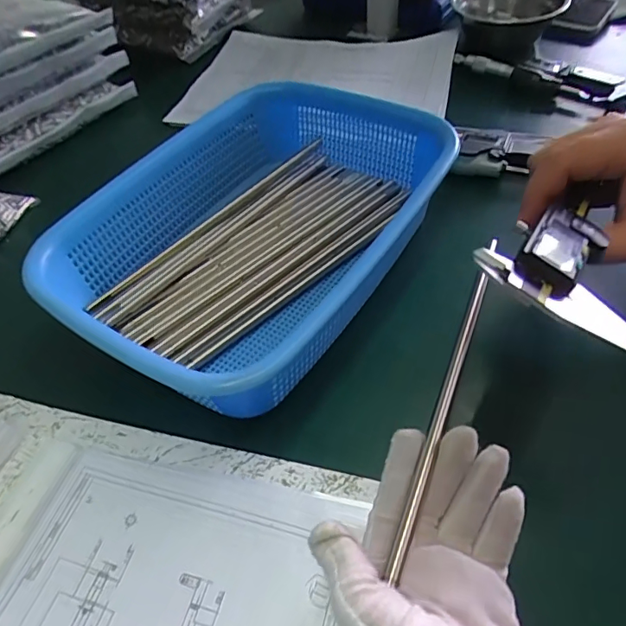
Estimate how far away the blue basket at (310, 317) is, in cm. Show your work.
Opposite edges: (368, 96), (143, 376)
Physical size ≈ 26.2 cm
Size in the image = √((368 - 143)² + (376 - 96)²) = 359 px
Focal length ≈ 500 px
Distance from the camera = focal length · physical size / size in the image = 500 · 26.2 / 359 = 36.5 cm
